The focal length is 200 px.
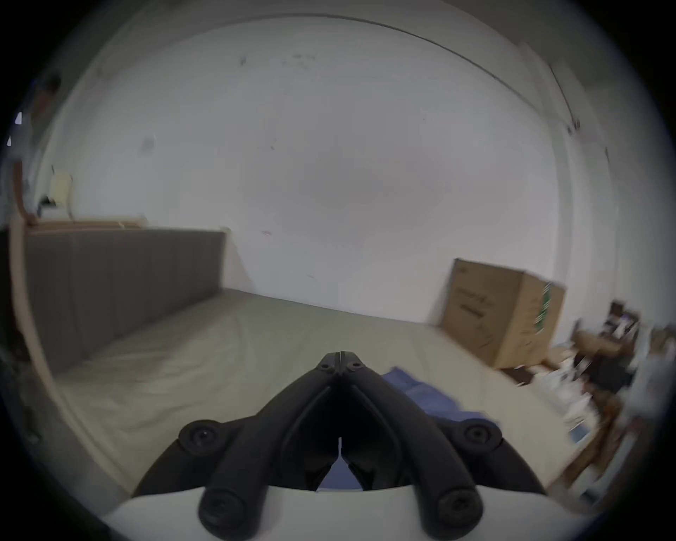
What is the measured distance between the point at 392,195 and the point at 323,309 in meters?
0.832

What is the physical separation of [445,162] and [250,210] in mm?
1351

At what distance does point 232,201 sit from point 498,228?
1.896 metres

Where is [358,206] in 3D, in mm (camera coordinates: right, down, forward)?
(125, -396, 1176)

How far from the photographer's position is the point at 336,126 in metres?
1.109

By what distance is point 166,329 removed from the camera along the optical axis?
1.907 ft

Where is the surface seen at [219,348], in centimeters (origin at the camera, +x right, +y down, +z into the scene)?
(-41.7, 27.0, 59.0)

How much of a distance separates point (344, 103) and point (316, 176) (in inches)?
24.25

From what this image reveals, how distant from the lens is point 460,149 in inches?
42.78

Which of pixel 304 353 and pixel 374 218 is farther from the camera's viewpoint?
pixel 374 218

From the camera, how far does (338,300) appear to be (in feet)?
4.106

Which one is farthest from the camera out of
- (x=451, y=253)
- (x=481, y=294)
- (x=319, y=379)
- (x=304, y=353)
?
(x=451, y=253)

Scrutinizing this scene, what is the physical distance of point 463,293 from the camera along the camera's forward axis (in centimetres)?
119.6

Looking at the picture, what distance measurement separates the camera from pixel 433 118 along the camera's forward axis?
1065 mm

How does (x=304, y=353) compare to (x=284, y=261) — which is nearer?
(x=304, y=353)

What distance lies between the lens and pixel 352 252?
3.980ft

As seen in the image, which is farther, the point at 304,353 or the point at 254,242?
the point at 254,242

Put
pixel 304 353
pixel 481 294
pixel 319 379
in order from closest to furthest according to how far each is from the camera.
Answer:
pixel 319 379
pixel 304 353
pixel 481 294

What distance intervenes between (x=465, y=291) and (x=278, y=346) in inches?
47.51

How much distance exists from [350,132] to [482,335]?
4.899 ft

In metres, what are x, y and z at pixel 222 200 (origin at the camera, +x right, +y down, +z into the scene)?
(-0.806, -0.494, 1.192)

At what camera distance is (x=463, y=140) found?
1074 mm

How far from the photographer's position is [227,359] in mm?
544
